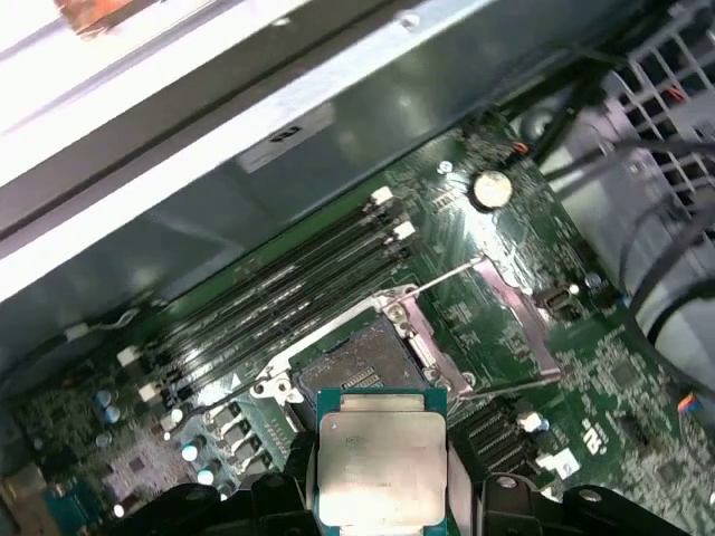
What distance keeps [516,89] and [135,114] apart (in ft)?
0.755

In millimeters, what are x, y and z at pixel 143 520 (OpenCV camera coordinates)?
(-46, 53, 94)

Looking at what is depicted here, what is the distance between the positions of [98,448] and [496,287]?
0.228m

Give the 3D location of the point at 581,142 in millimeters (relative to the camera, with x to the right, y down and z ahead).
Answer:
(134, -79, 262)

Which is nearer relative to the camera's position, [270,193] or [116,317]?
[270,193]

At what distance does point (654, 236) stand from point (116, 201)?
28.0cm

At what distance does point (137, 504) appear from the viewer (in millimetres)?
229

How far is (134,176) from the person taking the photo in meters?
0.085

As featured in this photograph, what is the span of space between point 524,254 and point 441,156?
6.9cm

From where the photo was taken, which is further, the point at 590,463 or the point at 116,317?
the point at 590,463

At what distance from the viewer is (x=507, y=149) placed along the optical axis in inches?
9.55

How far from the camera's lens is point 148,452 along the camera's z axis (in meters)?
0.231

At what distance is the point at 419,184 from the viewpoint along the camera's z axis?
0.788 ft

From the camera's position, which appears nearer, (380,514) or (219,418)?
(380,514)

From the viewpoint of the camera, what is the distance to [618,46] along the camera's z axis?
23.6cm

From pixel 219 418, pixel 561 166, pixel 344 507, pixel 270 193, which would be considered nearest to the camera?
pixel 344 507

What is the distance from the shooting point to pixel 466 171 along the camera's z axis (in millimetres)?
241

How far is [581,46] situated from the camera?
0.218 metres

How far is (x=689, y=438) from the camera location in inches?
9.44

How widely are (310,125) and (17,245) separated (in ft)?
0.255

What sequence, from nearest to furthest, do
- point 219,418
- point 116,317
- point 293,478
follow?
1. point 293,478
2. point 116,317
3. point 219,418

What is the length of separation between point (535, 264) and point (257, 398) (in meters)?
0.166

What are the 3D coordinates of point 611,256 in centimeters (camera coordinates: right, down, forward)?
(14.9, -1.0, 25.6)
